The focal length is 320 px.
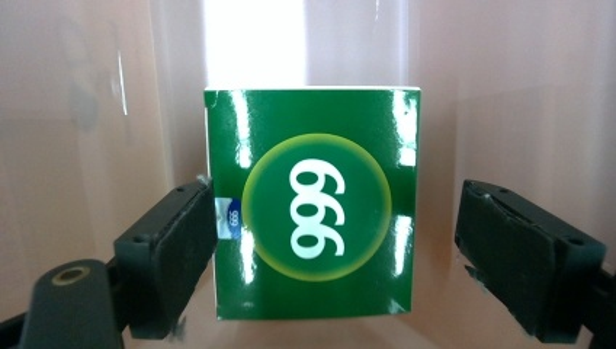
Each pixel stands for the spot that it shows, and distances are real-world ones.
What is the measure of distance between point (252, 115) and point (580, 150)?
7.58 inches

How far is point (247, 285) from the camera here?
107 millimetres

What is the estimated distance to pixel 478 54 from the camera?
0.561 ft

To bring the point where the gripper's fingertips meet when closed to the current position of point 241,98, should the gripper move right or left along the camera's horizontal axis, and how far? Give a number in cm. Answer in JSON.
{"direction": "left", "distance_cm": 2.9}

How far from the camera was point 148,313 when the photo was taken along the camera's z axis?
6.7 cm

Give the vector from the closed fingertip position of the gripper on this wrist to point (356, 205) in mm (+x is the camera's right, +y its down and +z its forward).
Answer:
(8, 4, -3)

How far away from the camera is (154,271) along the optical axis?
65 mm

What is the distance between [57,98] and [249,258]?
14.4 cm

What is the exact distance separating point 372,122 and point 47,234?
186mm

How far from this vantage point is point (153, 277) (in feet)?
0.213

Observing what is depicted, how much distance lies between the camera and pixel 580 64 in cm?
17.5

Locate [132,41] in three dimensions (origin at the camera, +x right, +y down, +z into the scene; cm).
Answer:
(-9.0, -6.9, 16.2)

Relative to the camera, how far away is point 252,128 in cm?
10.3

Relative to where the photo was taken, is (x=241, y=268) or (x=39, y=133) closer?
(x=241, y=268)

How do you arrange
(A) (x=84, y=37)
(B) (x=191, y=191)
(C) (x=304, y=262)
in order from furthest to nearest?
(A) (x=84, y=37) > (C) (x=304, y=262) > (B) (x=191, y=191)

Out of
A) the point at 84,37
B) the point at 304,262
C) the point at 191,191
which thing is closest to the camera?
the point at 191,191

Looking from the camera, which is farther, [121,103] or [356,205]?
[121,103]

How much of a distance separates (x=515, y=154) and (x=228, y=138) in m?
0.164

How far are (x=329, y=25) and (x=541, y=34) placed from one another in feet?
0.384

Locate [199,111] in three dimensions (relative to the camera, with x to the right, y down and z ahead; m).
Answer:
(-0.057, -0.033, 0.167)

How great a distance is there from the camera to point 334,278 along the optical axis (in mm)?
111

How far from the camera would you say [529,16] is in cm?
17.1

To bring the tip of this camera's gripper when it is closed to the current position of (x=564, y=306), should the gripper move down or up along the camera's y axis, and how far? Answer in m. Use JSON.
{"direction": "down", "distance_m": 0.021}

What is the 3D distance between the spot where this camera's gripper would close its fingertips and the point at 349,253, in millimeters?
31

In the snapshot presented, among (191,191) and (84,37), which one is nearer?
(191,191)

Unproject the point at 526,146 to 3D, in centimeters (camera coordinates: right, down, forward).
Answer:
(12.5, -1.6, 17.9)

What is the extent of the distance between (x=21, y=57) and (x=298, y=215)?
6.58 inches
